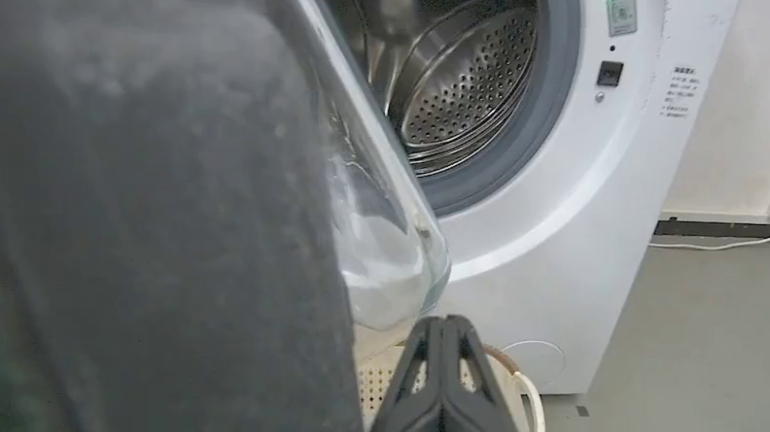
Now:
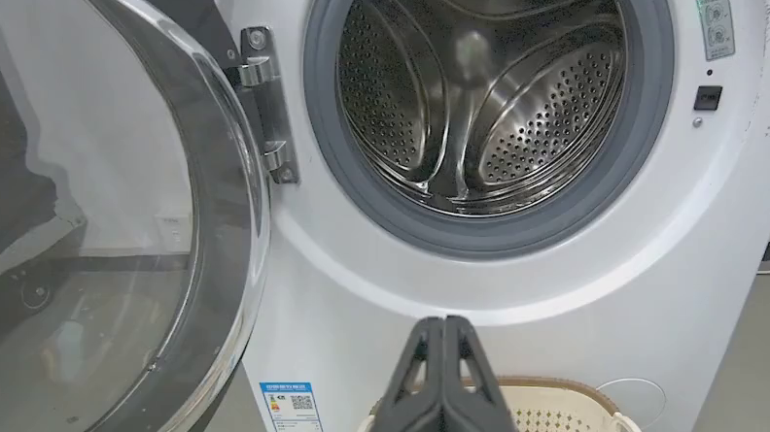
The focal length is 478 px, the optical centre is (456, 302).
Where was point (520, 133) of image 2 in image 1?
[444, 95]
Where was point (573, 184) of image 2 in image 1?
[484, 151]
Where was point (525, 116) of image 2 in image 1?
[451, 78]
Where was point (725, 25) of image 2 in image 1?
[628, 2]
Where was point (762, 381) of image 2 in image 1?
[657, 345]
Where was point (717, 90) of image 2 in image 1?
[618, 67]
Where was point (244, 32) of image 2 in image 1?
out of view
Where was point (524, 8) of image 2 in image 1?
out of view
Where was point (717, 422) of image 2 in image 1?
[613, 383]
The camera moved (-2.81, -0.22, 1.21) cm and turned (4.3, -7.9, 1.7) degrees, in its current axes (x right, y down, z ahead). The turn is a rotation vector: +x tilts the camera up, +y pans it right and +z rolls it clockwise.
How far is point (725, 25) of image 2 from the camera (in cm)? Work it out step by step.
Same point in image 1: (628, 2)
Lens distortion: too large to triangulate
Depth ≈ 40.1 cm
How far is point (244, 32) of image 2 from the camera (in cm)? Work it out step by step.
Same point in image 1: out of view, so can't triangulate
Depth ≈ 40.8 cm
